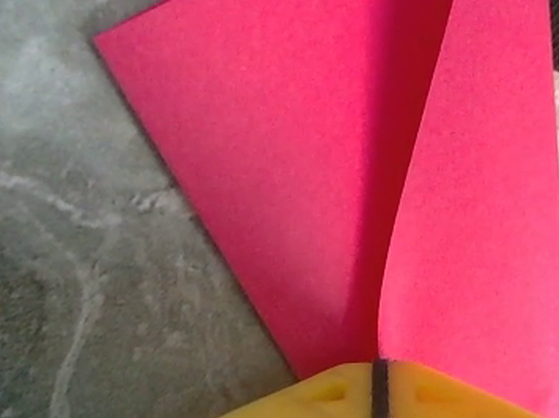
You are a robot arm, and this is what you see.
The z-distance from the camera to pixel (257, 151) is 78 millimeters.
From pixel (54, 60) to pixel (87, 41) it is 4 millimeters.
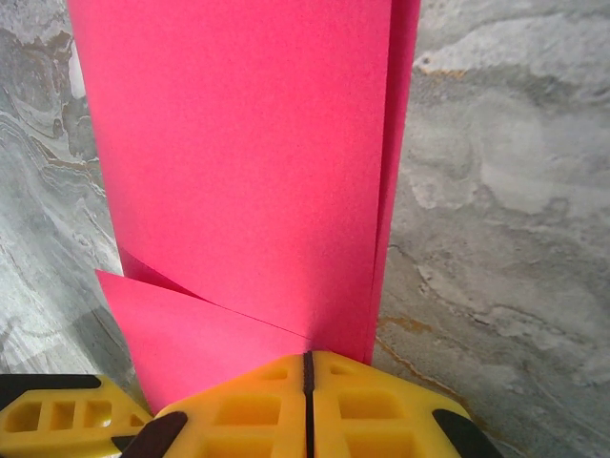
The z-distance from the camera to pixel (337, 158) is 71 millimeters.
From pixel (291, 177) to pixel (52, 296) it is 193 millimeters.
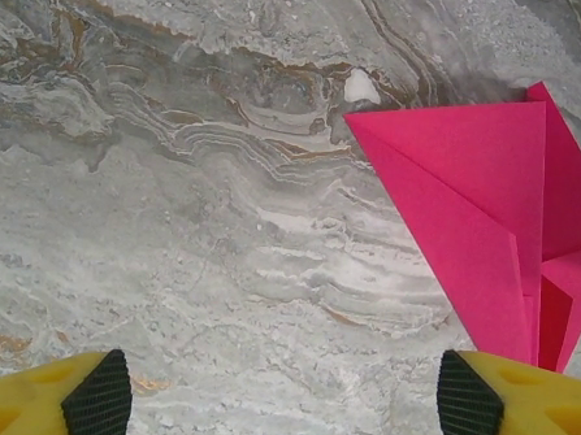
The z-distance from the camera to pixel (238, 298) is 218 millimeters.
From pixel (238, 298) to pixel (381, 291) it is 74 millimeters.
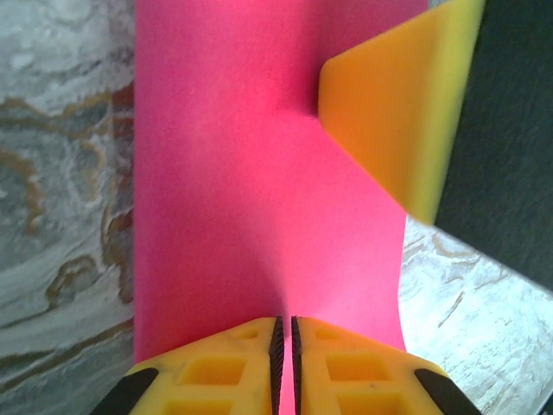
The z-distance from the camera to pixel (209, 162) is 67 millimeters.
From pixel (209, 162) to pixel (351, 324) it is 76 millimeters.
